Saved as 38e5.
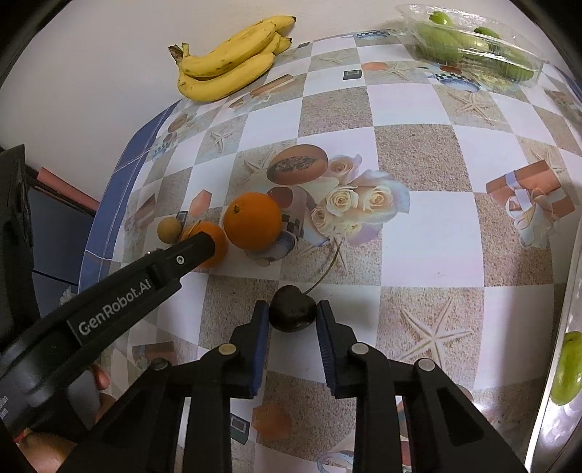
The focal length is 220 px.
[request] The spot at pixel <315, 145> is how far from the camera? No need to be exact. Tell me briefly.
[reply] Depth: 168 mm.
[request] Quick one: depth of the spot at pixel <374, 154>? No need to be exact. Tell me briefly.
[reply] It's about 143 mm away.
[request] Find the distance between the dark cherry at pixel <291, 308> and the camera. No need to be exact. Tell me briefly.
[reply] 118 mm.
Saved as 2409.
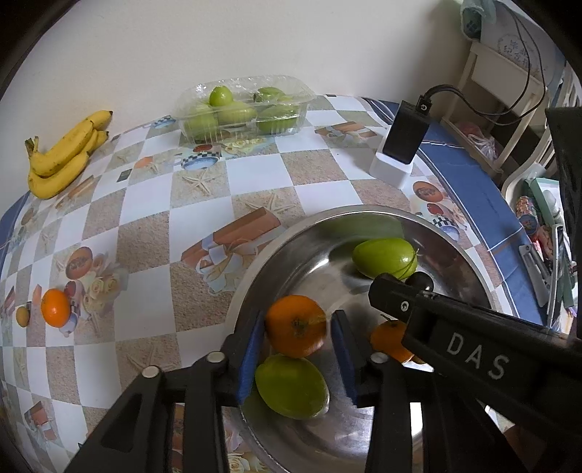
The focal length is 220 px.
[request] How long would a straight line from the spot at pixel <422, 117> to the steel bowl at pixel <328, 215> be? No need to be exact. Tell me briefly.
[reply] Estimated: 156 mm.
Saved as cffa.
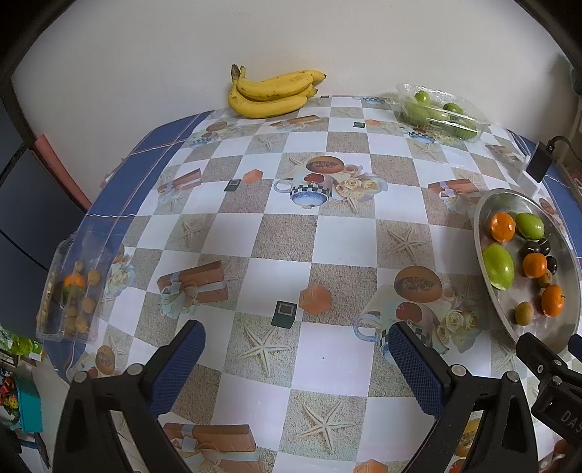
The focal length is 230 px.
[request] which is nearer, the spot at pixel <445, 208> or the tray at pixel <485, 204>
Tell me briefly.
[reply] The tray at pixel <485, 204> is closest.
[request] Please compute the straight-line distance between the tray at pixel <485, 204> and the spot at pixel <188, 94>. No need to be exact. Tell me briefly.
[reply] Just about 702 mm.
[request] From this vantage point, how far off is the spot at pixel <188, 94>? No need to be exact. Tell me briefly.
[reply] Around 495 mm.
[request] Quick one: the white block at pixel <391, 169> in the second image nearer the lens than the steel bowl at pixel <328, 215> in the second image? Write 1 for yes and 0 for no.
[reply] 0
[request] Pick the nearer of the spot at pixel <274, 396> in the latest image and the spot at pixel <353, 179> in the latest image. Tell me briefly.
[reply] I'd say the spot at pixel <274, 396> in the latest image.
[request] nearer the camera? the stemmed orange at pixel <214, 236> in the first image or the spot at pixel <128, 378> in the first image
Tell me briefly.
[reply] Looks like the stemmed orange at pixel <214, 236> in the first image.
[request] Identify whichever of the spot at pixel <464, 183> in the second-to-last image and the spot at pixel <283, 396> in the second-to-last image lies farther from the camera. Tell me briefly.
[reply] I'd go with the spot at pixel <464, 183> in the second-to-last image.
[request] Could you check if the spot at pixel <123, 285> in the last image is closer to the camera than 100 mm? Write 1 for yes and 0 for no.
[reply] 0
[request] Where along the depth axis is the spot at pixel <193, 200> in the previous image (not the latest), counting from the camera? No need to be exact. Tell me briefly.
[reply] 208 mm from the camera.
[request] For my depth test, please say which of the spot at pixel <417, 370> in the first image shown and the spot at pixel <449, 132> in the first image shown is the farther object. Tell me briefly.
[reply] The spot at pixel <449, 132> in the first image shown.
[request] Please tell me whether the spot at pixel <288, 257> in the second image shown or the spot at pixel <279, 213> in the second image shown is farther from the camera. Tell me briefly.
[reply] The spot at pixel <279, 213> in the second image shown.
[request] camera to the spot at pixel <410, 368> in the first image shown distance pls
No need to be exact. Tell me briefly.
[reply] Close to 68 mm.
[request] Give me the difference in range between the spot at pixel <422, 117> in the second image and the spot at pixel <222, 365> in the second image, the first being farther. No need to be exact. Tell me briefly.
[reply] The spot at pixel <422, 117> in the second image is 101 mm farther back.
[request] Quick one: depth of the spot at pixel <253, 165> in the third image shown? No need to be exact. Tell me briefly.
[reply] I'd estimate 333 mm.
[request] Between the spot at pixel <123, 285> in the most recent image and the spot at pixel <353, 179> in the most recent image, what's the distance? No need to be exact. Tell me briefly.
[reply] ~353 mm
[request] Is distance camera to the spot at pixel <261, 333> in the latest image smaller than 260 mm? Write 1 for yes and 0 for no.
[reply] 1
